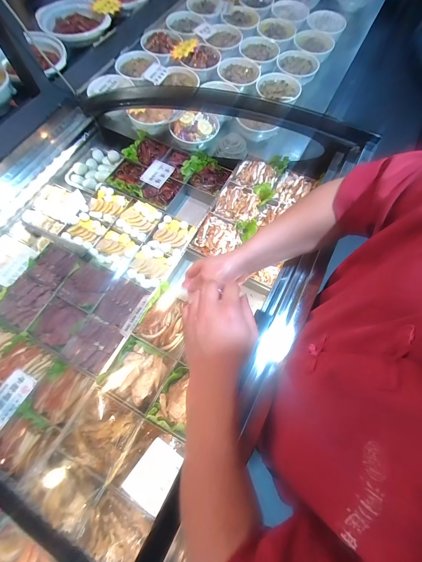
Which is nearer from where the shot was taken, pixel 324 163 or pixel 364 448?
pixel 364 448

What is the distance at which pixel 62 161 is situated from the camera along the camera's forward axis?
966 mm

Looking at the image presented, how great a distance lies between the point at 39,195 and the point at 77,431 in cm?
83.5

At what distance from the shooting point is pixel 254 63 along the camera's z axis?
3.671 ft

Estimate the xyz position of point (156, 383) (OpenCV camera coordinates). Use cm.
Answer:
(-11.4, 21.7, 53.1)

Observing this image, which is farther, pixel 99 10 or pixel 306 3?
pixel 306 3

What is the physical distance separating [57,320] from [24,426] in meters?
0.248

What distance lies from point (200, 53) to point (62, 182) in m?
0.791

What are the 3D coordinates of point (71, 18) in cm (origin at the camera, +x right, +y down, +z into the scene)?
(-56.9, -107.4, 102.4)

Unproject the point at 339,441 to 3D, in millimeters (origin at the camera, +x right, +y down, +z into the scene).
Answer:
(116, 145, 226)

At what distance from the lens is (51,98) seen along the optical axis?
0.871m

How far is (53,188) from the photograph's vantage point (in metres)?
0.937

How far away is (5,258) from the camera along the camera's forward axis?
2.701 feet

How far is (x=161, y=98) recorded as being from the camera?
0.756 meters

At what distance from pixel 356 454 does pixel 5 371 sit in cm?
73.8

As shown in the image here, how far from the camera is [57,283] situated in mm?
709

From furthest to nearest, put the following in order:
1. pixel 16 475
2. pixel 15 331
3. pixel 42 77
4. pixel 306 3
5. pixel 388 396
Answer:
pixel 306 3 → pixel 42 77 → pixel 15 331 → pixel 16 475 → pixel 388 396

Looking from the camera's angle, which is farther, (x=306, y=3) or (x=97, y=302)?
(x=306, y=3)

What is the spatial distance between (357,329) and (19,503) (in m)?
0.501

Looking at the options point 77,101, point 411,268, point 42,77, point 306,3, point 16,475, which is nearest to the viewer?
point 411,268

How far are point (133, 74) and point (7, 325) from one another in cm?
106.1

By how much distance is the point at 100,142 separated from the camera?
106.0cm

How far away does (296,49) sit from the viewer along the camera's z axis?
46.20 inches
